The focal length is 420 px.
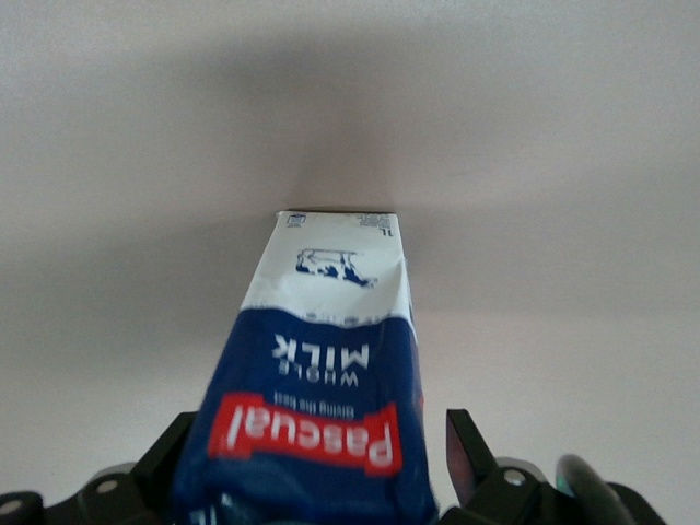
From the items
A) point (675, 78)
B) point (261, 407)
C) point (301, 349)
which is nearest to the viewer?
point (261, 407)

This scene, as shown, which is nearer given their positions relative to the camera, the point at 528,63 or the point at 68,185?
the point at 528,63

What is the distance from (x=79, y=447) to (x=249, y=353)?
383mm

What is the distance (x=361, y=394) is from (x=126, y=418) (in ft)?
1.112

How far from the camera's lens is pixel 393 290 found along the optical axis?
0.184m

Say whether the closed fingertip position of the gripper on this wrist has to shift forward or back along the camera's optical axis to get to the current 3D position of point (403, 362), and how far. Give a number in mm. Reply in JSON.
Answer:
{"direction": "back", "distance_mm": 18}

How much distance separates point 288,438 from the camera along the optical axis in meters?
0.119

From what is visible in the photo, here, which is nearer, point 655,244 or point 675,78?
point 675,78

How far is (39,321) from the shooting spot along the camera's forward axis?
32.7 cm

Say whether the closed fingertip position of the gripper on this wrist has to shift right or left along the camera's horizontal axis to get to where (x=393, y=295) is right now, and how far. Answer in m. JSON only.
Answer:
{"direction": "right", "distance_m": 0.028}

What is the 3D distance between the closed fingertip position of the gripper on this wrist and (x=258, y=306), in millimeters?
51

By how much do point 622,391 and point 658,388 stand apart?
0.088 ft

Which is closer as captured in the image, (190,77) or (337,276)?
(337,276)

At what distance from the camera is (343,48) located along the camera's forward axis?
0.218 metres

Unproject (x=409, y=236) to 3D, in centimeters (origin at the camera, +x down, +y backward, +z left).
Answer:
(-1.8, -27.2, -3.6)

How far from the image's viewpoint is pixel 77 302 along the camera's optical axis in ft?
1.033

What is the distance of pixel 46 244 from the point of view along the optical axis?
0.951 feet

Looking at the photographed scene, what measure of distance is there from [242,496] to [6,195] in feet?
0.916

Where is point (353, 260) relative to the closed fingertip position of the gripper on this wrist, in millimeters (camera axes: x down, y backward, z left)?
(-61, -41, -11)

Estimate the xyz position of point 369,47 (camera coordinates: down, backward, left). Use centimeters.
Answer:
(-11.2, -21.7, -0.8)

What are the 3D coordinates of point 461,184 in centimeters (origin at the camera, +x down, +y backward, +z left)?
(-4.8, -25.2, -6.4)

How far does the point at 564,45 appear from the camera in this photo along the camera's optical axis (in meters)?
0.211

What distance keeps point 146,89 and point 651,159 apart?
0.287 m

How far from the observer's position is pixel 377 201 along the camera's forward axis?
260 millimetres

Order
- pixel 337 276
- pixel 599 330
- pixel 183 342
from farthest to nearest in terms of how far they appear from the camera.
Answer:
pixel 183 342
pixel 599 330
pixel 337 276

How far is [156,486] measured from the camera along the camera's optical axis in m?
0.115

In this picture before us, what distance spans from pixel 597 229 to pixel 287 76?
0.207 meters
